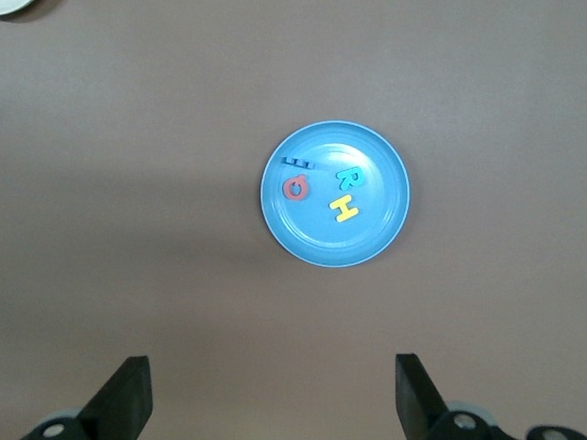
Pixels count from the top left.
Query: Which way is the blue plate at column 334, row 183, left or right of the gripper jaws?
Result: right
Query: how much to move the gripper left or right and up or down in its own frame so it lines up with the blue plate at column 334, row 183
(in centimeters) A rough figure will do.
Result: 6 centimeters right, 5 centimeters up
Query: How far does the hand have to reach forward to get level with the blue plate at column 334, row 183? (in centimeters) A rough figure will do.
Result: 41 centimeters
